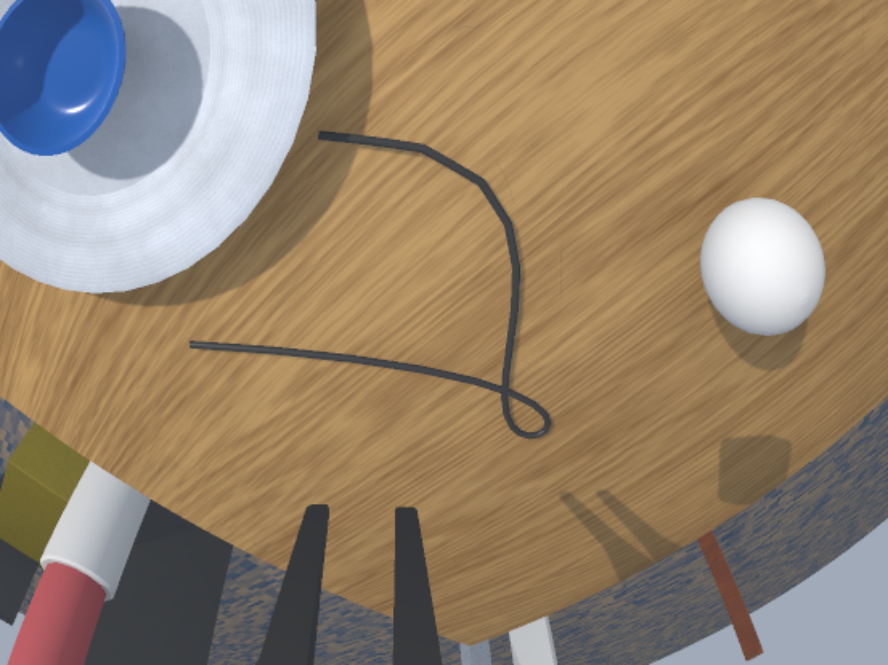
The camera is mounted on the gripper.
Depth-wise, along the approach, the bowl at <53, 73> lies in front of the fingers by four inches.
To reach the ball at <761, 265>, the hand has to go right.
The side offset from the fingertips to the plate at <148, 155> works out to four inches left.
